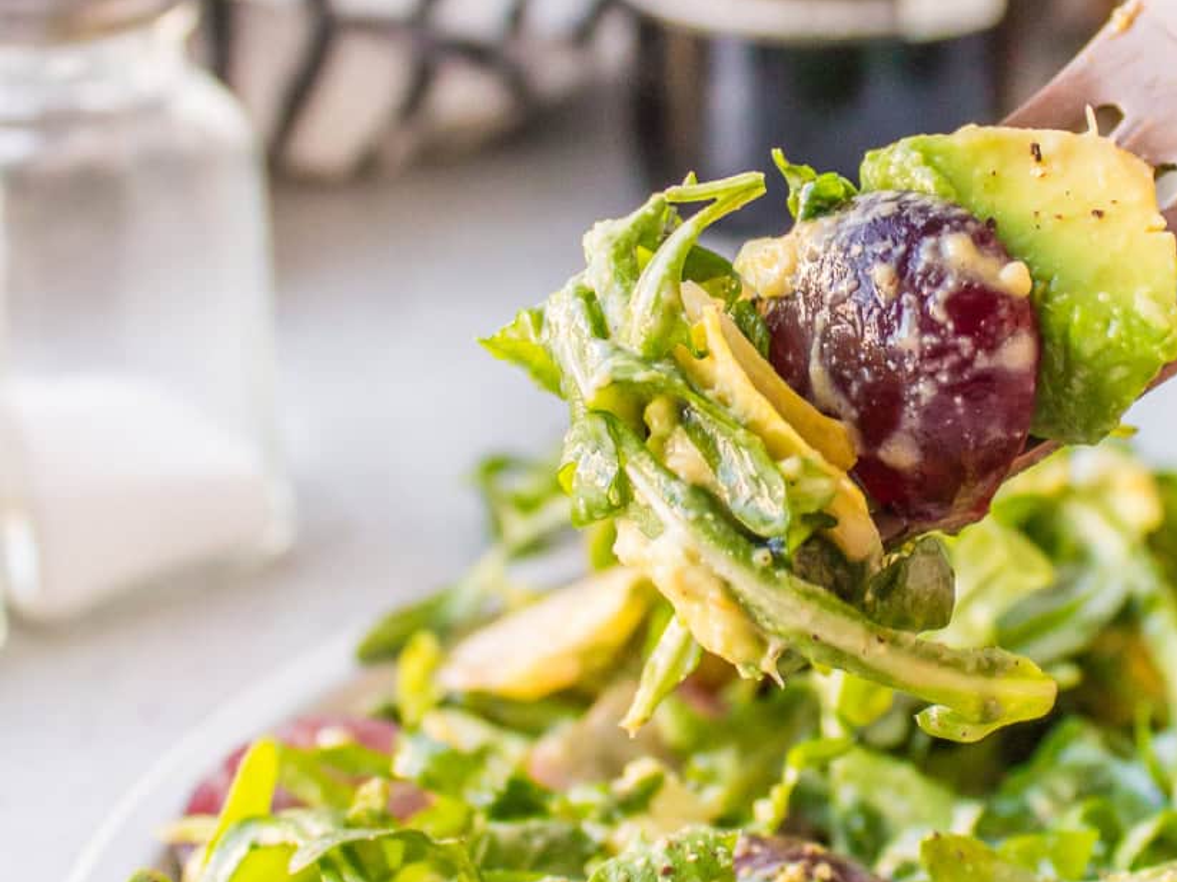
Measured from the camera, the diced avocado @ (1063,255) is 33 cm away.
The distance between the lens and the red grape @ (914,348) is 32 cm.
The z-distance from the camera to the spot at pixel (891,253) is 32 cm.
From where the picture was taken, the spot at pixel (705,330) is about 32 cm away.
The image puts the spot at pixel (904,618) at a depth of 32 cm.
